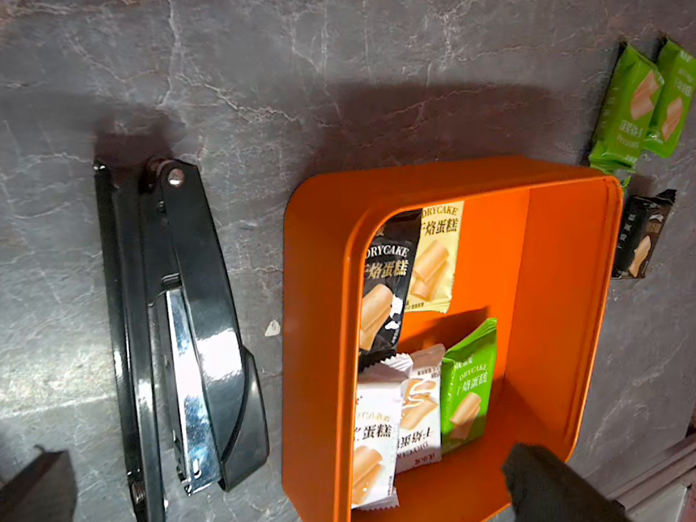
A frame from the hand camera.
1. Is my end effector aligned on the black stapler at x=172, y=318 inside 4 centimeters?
nope
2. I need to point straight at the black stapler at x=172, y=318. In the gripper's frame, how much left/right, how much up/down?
1.8 inches left; 1.1 inches down
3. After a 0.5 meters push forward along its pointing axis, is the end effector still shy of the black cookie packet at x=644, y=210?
nope
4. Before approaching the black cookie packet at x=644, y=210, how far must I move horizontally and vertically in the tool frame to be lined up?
10.8 inches right; 2.9 inches down
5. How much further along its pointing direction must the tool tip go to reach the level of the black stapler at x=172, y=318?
about 3.2 inches
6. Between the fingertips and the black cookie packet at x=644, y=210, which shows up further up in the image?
the black cookie packet at x=644, y=210
